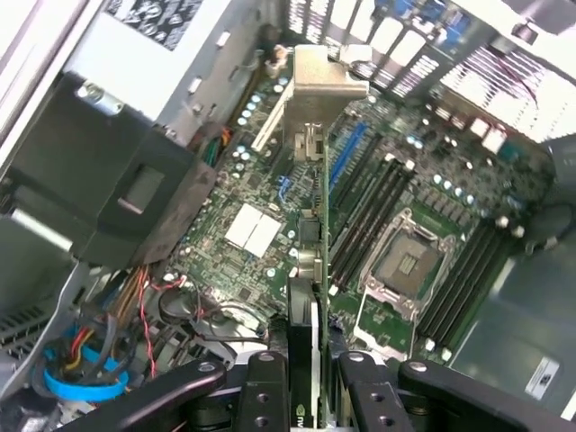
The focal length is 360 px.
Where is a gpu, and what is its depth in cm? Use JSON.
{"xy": [305, 314], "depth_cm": 13.2}
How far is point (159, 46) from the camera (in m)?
0.222
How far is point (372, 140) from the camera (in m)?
0.370
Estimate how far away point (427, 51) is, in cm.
27.3
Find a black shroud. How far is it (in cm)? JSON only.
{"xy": [136, 189], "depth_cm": 23.5}
